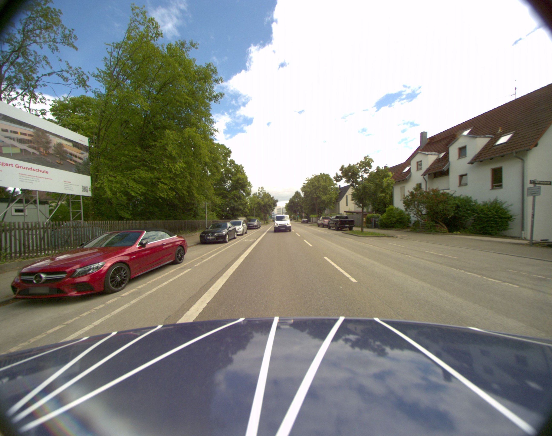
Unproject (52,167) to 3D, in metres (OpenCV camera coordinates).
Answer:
(-9.62, -2.24, 8.32)

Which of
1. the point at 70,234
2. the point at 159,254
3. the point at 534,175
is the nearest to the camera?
the point at 159,254

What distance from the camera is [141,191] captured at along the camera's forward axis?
11066mm

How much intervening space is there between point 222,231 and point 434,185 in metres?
21.6

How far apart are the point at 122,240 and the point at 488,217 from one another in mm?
20861

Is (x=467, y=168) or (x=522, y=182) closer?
(x=522, y=182)

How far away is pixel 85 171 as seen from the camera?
386 inches

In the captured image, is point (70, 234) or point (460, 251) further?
point (460, 251)

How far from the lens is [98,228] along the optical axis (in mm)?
8922

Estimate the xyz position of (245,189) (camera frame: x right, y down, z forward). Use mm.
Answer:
(-6166, -5967, 38243)

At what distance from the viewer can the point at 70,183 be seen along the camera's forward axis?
29.6 feet

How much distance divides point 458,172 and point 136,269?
2392 cm

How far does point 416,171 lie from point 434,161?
72.7 inches

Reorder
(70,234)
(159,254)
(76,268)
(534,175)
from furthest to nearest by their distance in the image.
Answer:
(534,175)
(70,234)
(159,254)
(76,268)

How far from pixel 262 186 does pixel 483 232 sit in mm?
47748

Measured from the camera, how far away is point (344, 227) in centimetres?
2307

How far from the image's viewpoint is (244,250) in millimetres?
10635

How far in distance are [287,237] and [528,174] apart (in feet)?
55.6

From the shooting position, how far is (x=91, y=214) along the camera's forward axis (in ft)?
39.5

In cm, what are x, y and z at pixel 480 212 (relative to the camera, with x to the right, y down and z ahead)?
(1467, -55, 1396)

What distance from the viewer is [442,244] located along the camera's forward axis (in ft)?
36.7

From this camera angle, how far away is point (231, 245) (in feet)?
43.6
